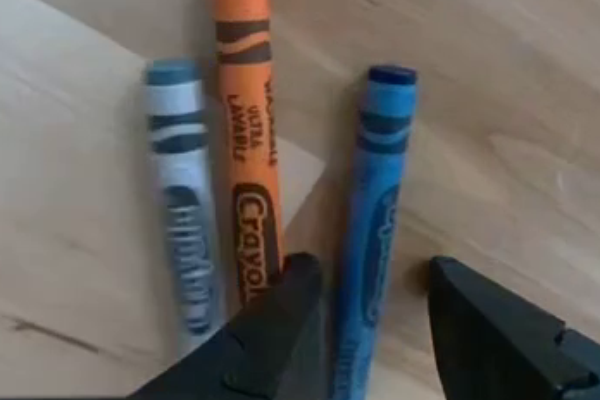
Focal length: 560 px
What's the distance to the blue crayon near <390, 88> from the camera position? Use a full sentence.
From the lens, the blue crayon near <390, 88> is about 91 mm away.

sideways and vertical correction to aim the gripper at the orange crayon near <243, 52>? Use a full sentence.
For the TCP to aim directly at the orange crayon near <243, 52>, the required in-plane correction is 24 mm left and 44 mm up.

End effector frame, image vertical: up or down toward the blue crayon near <390, 88>? Use a full sentence.
For the jaws to point directly at the blue crayon near <390, 88>, the camera frame direction is up.

